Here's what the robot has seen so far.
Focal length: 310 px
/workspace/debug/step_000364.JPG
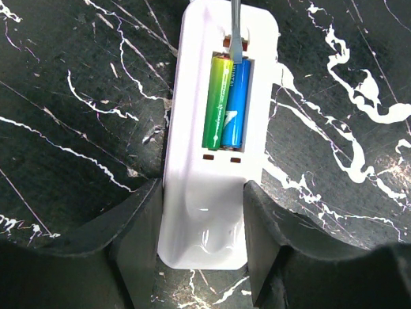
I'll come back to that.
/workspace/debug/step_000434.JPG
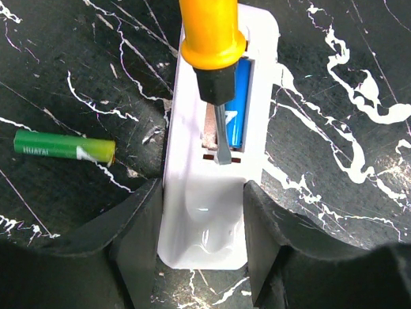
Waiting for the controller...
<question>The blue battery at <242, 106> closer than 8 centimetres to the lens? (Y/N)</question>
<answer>N</answer>
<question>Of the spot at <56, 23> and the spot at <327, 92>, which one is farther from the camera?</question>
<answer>the spot at <327, 92></answer>
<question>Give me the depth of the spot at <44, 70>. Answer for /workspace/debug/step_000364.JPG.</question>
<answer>14.4 centimetres</answer>
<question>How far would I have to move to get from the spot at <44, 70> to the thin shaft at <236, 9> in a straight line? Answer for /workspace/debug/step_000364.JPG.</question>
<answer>9.4 centimetres</answer>
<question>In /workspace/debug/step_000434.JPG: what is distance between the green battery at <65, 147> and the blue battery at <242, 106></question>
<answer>8.6 centimetres</answer>
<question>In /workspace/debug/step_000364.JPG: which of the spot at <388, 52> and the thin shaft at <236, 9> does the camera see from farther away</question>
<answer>the spot at <388, 52></answer>
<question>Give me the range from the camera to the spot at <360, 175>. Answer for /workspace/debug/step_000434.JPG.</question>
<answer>19.1 centimetres</answer>
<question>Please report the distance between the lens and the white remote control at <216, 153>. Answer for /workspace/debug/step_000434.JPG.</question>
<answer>14.9 centimetres</answer>
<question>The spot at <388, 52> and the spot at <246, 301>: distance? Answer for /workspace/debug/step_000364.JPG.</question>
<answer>17.6 centimetres</answer>
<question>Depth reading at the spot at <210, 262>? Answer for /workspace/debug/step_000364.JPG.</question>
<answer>15.5 centimetres</answer>
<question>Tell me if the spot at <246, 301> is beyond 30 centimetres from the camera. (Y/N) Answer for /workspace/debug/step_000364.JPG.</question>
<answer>N</answer>
